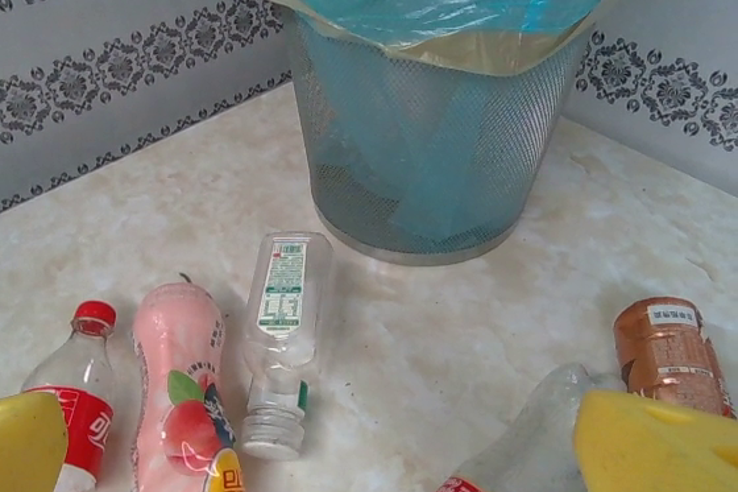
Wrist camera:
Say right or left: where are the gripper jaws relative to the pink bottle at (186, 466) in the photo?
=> right
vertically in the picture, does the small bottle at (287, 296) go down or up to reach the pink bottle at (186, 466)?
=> down
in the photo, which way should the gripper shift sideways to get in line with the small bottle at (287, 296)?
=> left
